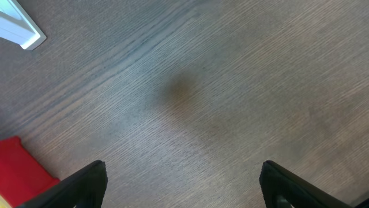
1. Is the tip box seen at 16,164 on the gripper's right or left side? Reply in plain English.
From the hand's current position, the tip box seen at 16,164 is to the left.
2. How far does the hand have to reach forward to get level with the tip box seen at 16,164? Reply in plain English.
The gripper's remaining advance to be level with the tip box seen at 16,164 is 79 millimetres.
